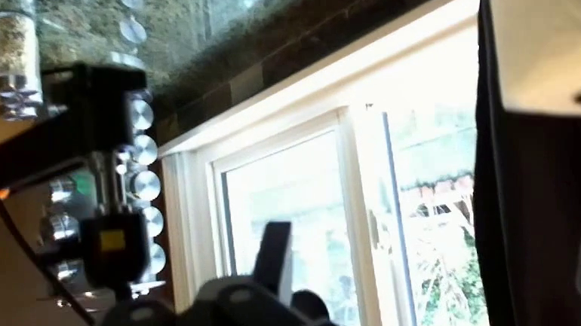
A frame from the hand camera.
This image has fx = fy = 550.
The distance from the camera to the spot at (544,221) comes out to 46.1 centimeters.
From the lens, the spot at (207,175) is about 118.0 centimeters away.
The estimated depth of the spot at (441,151) from the camera is 78.3 centimeters.
From the viewpoint of this photo, the spot at (409,294) is 82.7 centimeters away.
The additional distance from the camera to the spot at (338,92), beyond the spot at (241,294), is 70.5 centimeters.
The spot at (303,100) and the spot at (241,294) sit about 77.4 centimeters from each other.
